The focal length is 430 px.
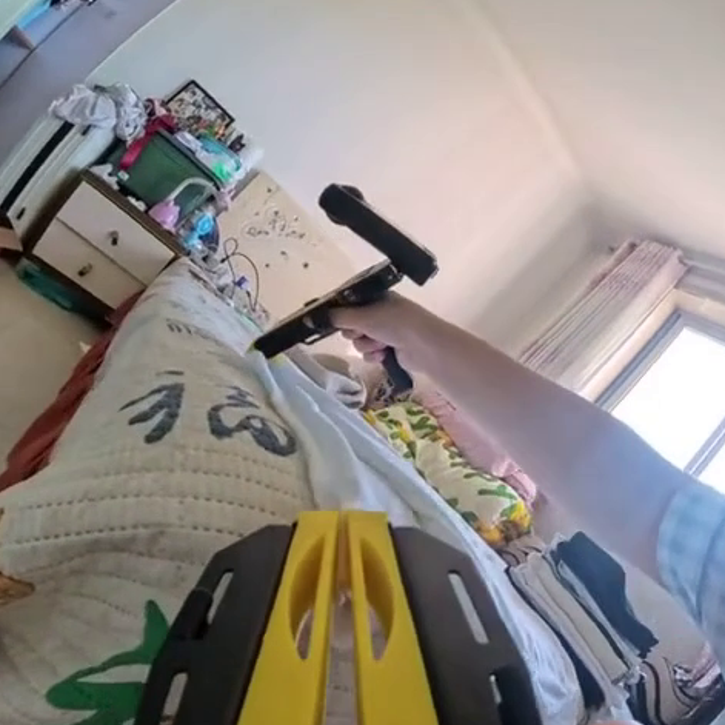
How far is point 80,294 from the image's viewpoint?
1.808 meters

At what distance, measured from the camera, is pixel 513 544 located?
202.3 centimetres

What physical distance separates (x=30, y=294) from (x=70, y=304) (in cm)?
20.5

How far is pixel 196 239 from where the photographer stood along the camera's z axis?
2.162 meters

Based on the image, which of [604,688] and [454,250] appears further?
[454,250]

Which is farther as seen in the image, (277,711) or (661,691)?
(661,691)

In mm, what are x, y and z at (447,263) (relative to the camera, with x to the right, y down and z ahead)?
(621, -751, 3241)

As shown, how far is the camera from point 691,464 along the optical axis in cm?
219.4

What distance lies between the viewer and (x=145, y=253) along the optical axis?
74.80 inches

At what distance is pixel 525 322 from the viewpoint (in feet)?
12.151

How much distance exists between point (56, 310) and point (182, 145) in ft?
3.367

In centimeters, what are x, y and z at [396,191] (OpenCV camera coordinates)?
(23.3, -119.6, 297.3)

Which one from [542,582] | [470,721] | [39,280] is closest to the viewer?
[470,721]

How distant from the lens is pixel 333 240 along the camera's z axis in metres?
2.870

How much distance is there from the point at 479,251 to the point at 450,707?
3.551m

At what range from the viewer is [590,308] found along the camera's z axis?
3207 millimetres

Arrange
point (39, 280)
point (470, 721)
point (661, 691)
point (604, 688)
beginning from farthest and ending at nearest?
point (39, 280) > point (661, 691) > point (604, 688) > point (470, 721)

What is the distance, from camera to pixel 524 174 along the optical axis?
3300 mm

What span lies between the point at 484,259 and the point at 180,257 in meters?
2.299

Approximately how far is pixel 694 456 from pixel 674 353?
3.269 feet

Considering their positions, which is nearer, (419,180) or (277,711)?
(277,711)

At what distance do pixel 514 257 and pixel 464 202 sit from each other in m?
0.662

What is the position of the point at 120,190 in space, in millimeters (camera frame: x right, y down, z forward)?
(-1185, -955, 1984)
